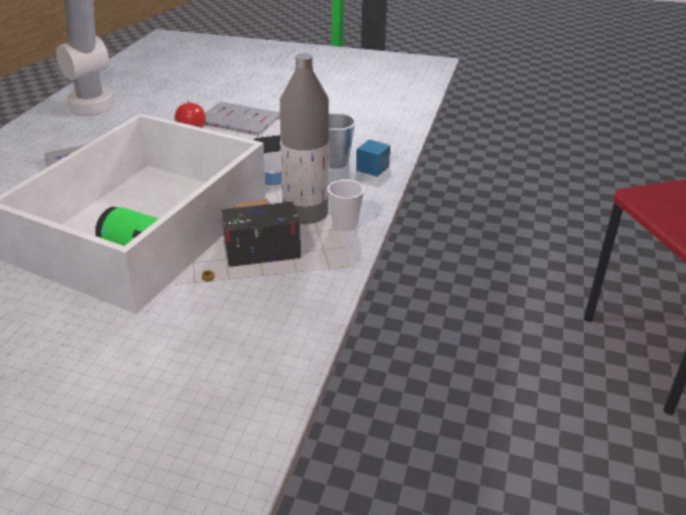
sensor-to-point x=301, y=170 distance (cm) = 125
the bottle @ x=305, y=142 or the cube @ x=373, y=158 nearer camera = bottle
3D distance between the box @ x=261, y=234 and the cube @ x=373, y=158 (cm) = 37
